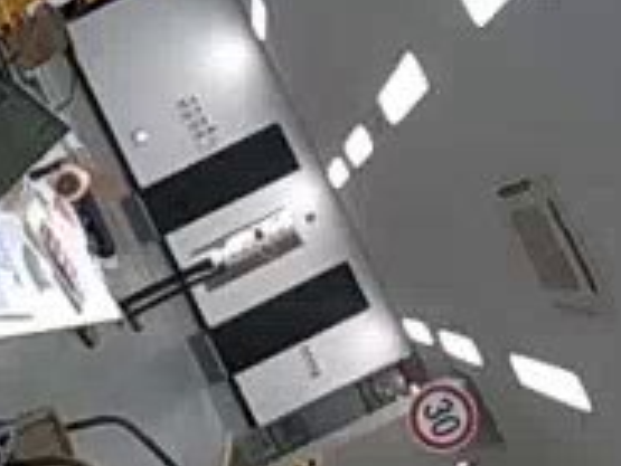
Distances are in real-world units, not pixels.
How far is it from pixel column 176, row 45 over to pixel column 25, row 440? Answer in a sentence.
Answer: A string stretched from pixel column 176, row 45 to pixel column 25, row 440 would measure 707 centimeters.
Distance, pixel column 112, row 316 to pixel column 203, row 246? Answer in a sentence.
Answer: Between pixel column 112, row 316 and pixel column 203, row 246, the distance is 677 centimeters.
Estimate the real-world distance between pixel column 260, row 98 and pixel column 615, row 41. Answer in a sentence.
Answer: The vector from pixel column 260, row 98 to pixel column 615, row 41 has a length of 590 centimeters.
